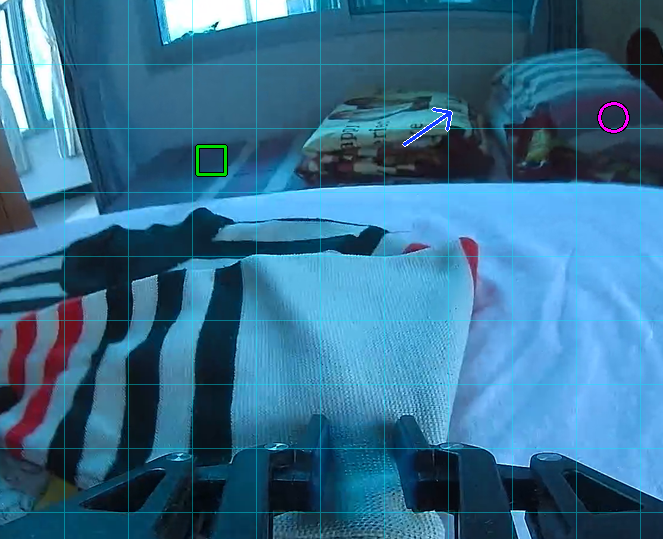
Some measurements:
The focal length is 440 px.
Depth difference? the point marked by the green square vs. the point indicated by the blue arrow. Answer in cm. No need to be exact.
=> Around 40 cm
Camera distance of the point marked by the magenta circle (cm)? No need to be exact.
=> Around 92 cm
